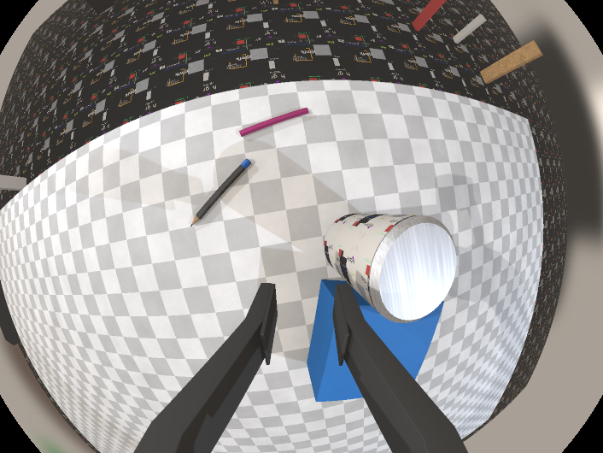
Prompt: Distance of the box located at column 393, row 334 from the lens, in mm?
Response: 166

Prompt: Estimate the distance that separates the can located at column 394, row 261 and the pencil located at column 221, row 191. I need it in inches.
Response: 6.7

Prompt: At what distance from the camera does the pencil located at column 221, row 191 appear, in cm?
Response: 20.2

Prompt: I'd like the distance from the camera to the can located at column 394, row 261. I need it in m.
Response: 0.104

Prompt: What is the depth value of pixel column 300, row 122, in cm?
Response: 21.3

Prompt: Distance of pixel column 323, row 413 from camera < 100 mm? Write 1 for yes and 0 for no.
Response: 0

